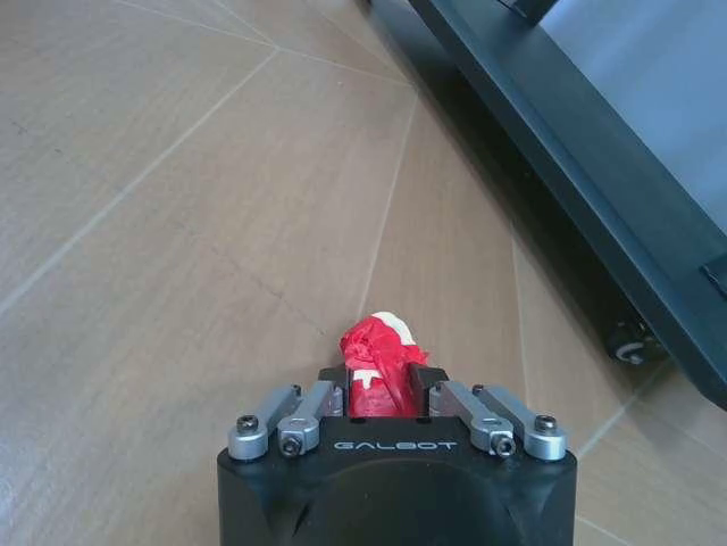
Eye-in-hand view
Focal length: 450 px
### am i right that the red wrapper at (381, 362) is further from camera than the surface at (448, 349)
No

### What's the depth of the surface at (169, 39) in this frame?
Somewhere near 31.6 cm.

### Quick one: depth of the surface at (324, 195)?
It's about 31.7 cm away.

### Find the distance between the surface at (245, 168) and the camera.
Around 28.7 cm.

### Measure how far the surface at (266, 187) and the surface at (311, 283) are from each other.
~7.3 cm

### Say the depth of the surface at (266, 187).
Roughly 28.8 cm.

